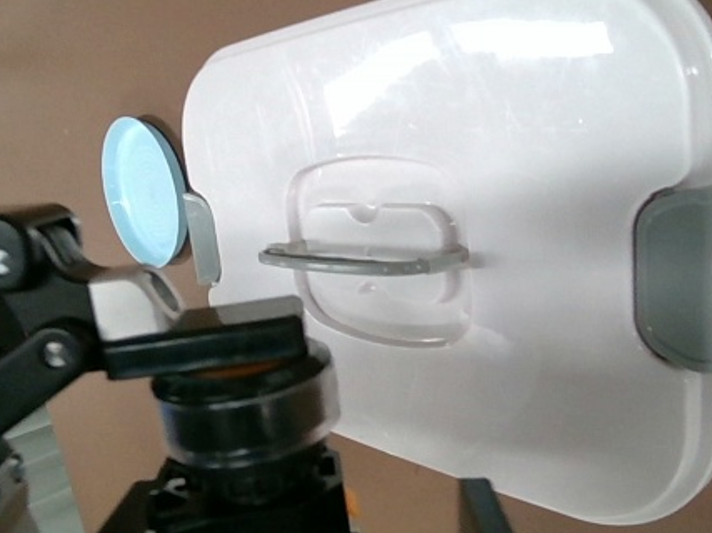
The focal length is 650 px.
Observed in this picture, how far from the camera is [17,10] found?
3.125 feet

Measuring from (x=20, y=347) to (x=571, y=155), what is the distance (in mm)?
194

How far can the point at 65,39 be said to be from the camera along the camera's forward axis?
0.859 meters

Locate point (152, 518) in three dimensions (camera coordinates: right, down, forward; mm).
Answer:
(-45, 56, 143)

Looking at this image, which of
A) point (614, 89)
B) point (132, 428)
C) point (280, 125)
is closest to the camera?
point (614, 89)

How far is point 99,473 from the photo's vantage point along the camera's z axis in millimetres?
1195

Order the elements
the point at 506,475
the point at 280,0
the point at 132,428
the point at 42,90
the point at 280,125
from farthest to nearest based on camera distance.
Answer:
the point at 132,428 → the point at 42,90 → the point at 280,0 → the point at 280,125 → the point at 506,475

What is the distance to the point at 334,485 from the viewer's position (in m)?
0.153

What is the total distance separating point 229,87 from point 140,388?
0.693 meters

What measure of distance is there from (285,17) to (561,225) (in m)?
0.389

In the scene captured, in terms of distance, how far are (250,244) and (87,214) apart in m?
0.643

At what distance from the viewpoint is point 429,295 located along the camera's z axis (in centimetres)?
30.9

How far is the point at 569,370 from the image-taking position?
264 mm

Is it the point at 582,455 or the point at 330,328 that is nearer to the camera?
the point at 582,455

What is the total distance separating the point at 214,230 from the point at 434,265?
19.0cm

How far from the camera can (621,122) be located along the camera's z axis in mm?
225

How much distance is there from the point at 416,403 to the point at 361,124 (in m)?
0.145

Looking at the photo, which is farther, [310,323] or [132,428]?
[132,428]

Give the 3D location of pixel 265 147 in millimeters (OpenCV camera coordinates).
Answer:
(-51, -68, 367)

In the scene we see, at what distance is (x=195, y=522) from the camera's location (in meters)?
0.144

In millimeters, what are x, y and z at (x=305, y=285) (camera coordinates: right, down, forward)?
(-29, 11, 369)

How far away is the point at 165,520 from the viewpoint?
5.71 inches
